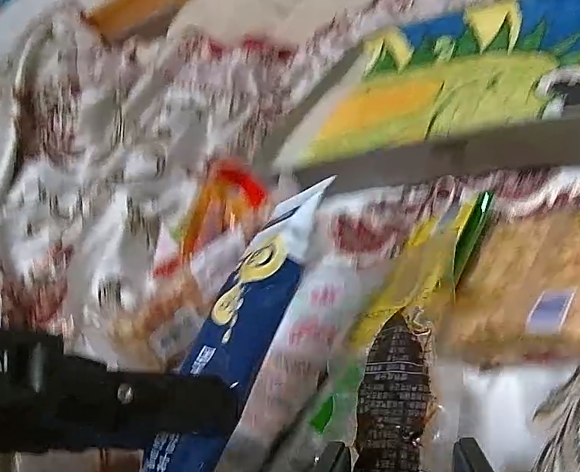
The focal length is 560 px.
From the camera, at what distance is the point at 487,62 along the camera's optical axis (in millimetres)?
453

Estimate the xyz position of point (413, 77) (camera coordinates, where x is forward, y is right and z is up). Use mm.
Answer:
(505, 109, 150)

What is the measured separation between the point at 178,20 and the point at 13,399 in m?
0.750

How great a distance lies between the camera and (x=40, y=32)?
0.714 m

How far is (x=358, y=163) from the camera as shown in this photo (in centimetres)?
36.3

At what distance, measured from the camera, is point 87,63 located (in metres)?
0.735

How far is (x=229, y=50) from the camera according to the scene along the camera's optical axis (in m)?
0.677

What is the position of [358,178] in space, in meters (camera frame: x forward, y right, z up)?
(0.372, 0.045, 0.038)

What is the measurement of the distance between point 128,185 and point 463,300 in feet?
1.226

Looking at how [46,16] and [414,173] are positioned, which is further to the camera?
[46,16]

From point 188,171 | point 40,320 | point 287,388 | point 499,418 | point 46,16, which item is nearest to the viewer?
point 499,418

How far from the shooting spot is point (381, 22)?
621 millimetres

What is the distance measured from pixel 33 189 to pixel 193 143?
0.619 ft

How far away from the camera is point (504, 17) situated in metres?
0.478

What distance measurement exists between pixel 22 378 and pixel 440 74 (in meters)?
0.448

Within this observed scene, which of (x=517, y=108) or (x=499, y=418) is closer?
(x=499, y=418)

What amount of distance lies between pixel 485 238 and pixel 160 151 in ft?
1.289

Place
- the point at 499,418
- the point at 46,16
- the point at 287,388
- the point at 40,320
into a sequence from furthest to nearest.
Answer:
the point at 46,16
the point at 40,320
the point at 287,388
the point at 499,418

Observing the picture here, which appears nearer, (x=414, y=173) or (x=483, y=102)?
(x=414, y=173)

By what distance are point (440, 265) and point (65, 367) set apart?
0.590 feet

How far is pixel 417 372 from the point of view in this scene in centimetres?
14.5

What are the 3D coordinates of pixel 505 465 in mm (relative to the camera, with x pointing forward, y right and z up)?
(192, 81, -87)

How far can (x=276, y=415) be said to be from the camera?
0.275 meters
